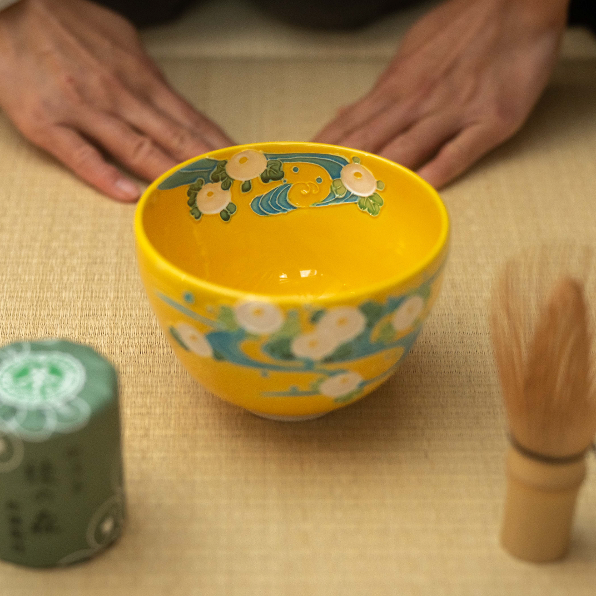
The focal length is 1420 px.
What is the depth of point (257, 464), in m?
0.551
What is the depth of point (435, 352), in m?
0.616
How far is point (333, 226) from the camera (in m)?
0.622
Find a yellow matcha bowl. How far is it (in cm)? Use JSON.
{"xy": [292, 272], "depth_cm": 62.8}
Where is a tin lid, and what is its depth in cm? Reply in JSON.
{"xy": [37, 389], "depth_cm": 47.6}
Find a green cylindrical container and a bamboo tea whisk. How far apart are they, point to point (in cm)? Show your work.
Green cylindrical container: at (42, 451), depth ≈ 46.5 cm
Bamboo tea whisk: at (559, 379), depth ≈ 47.9 cm
Offset in the image plane ≈ 17.3 cm
Depth offset = 47.9 - 46.5 = 1.4 cm
Total distance = sqrt(offset in the image plane^2 + depth offset^2) = sqrt(17.3^2 + 1.4^2) = 17.4 cm
